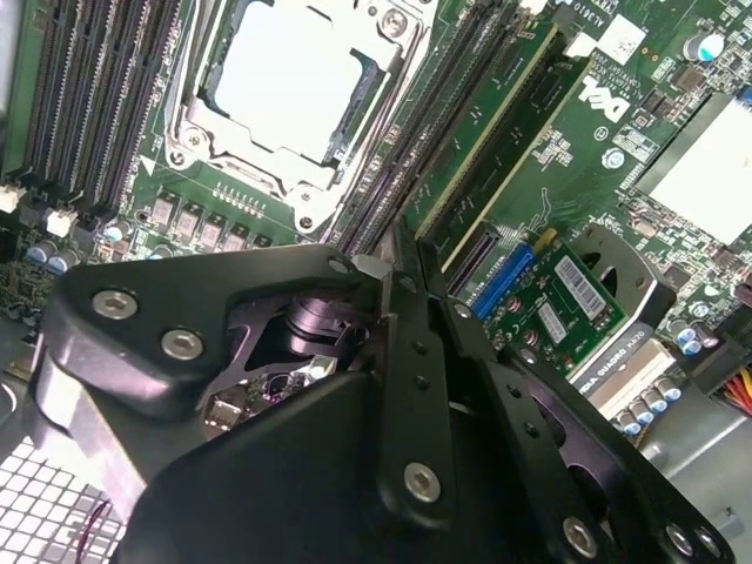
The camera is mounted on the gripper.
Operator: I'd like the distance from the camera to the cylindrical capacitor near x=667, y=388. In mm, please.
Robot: 228
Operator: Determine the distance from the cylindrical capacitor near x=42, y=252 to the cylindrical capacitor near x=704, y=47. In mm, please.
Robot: 264
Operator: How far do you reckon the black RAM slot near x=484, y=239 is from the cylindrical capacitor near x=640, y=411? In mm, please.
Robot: 133
